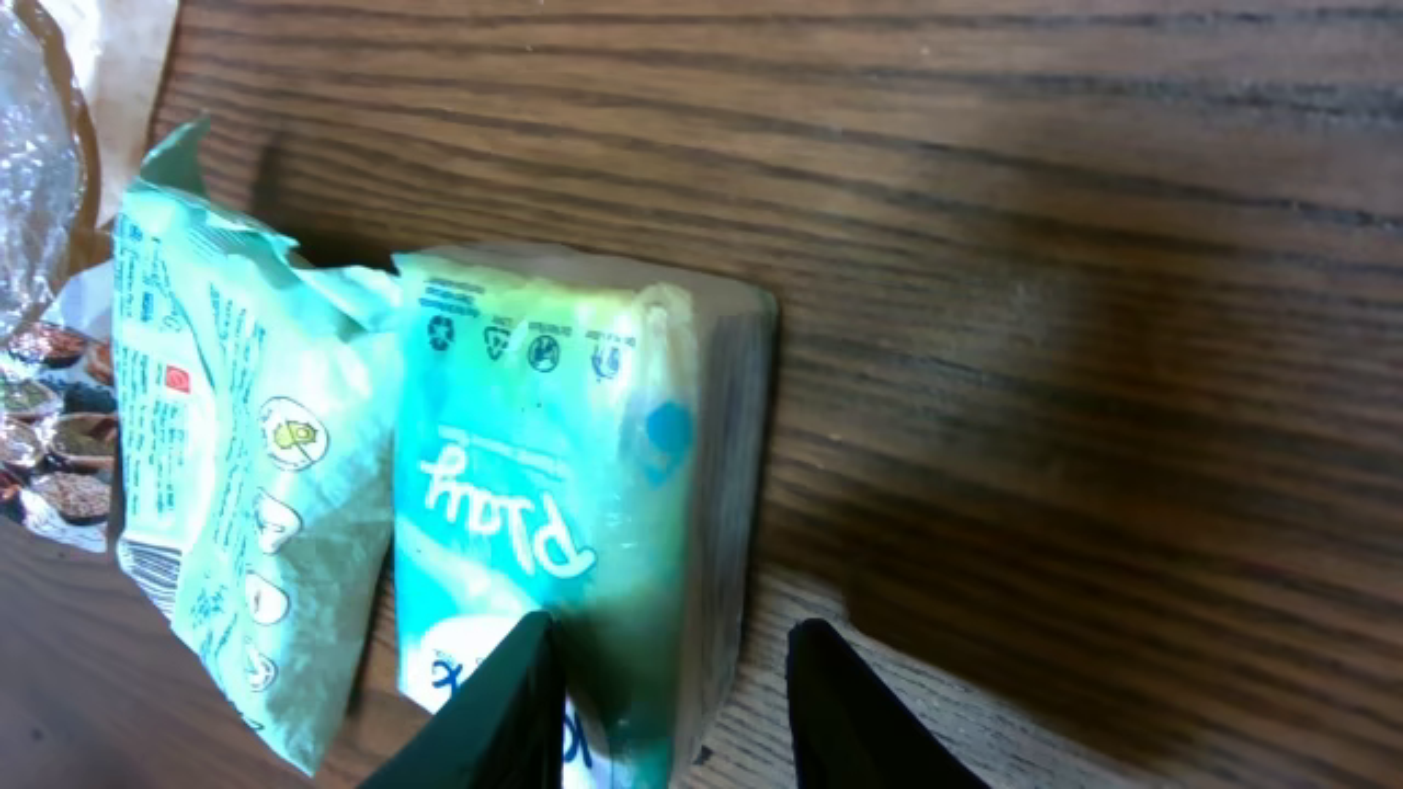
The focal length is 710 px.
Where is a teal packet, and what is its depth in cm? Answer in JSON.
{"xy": [586, 360], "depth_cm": 8.4}
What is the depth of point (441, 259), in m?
0.097
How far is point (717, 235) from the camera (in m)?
0.105
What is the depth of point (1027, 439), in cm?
8.9
